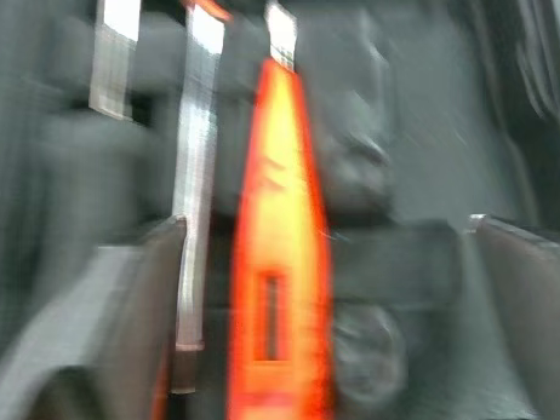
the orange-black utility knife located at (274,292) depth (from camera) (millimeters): 97
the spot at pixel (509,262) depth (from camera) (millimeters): 108
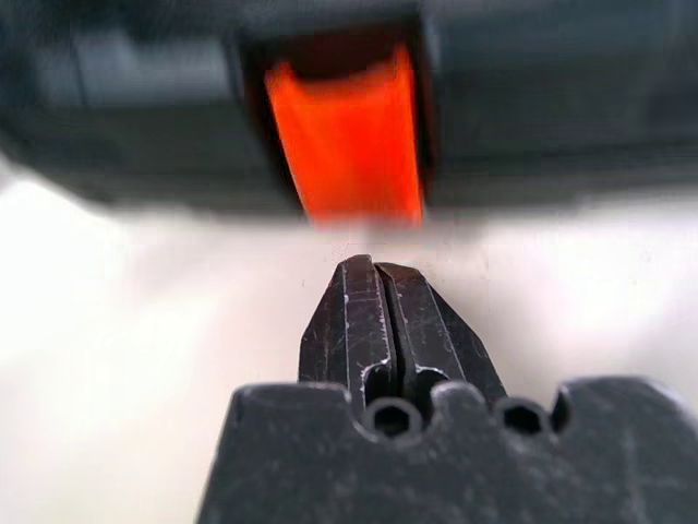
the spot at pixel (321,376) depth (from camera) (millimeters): 61
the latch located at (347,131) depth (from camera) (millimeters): 72
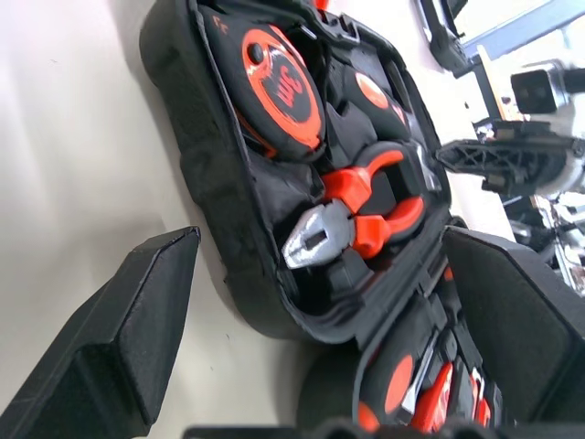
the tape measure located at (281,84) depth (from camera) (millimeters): 138
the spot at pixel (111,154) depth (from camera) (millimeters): 113
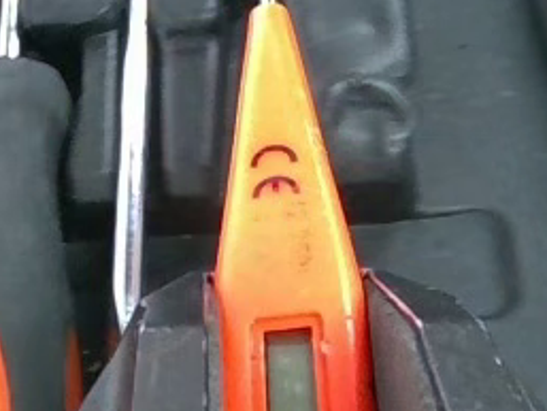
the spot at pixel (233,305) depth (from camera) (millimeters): 90
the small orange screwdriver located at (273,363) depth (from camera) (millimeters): 86
